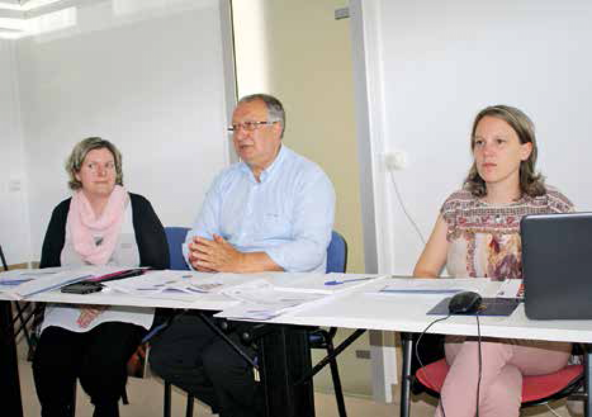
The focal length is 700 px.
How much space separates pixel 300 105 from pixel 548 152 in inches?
51.4

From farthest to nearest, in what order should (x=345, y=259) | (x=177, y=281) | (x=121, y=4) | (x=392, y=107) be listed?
1. (x=121, y=4)
2. (x=392, y=107)
3. (x=345, y=259)
4. (x=177, y=281)

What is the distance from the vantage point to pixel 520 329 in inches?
58.1

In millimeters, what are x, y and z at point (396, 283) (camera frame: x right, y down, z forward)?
(302, 226, 2092)

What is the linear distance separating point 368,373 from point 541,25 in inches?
73.2

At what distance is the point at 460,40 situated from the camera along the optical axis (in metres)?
3.12

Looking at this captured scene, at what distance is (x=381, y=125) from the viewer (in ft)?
11.0

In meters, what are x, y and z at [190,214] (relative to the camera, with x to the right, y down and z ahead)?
(-0.64, 0.04, 4.21)

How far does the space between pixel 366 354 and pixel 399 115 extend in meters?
1.23

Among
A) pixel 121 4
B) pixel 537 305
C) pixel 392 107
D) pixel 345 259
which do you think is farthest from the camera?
pixel 121 4

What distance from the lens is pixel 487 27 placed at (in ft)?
10.0

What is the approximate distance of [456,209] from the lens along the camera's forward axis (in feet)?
7.93

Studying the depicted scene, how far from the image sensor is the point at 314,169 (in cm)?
281

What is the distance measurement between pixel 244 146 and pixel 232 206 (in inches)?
10.5

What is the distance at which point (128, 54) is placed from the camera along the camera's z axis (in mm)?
4340

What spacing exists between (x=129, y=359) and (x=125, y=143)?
2108 millimetres

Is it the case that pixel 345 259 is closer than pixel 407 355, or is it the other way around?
pixel 407 355

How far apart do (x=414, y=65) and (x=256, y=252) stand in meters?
1.24

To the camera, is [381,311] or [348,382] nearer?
[381,311]

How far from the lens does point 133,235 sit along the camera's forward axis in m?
3.03

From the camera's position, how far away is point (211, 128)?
4074mm

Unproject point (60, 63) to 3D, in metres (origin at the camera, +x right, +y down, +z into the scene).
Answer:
(-1.58, -0.97, 4.66)

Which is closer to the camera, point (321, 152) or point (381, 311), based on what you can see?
point (381, 311)
